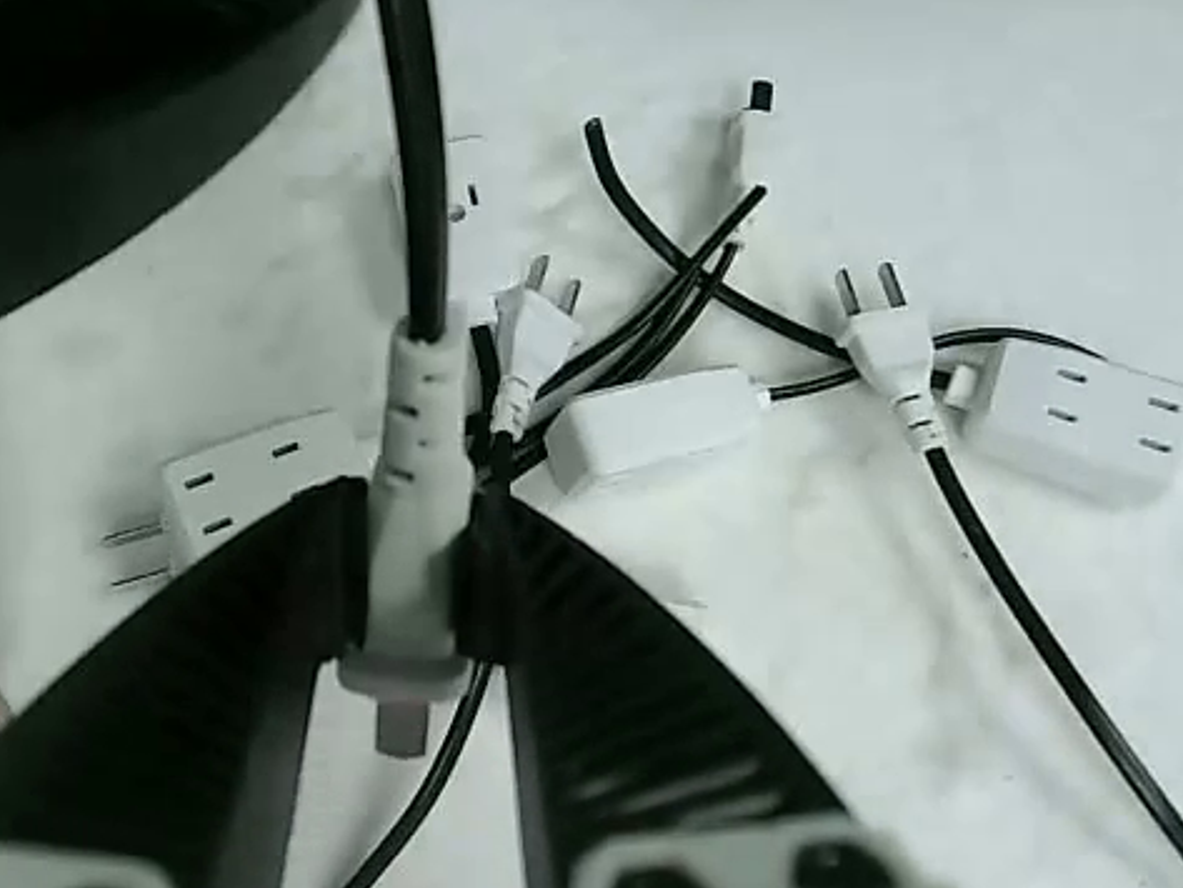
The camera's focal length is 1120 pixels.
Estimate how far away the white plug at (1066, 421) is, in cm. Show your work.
Actual size ≈ 3.3 cm
Opposite edges: (1048, 481), (1087, 357)
Apparent size = sqrt((1087 - 1048)^2 + (481 - 357)^2) = 130 px
Distance = focal length * actual size / apparent size = 1120 * 3.3 / 130 = 28.4 cm
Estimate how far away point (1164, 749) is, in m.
0.266
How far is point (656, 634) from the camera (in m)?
0.108
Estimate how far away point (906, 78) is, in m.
0.351
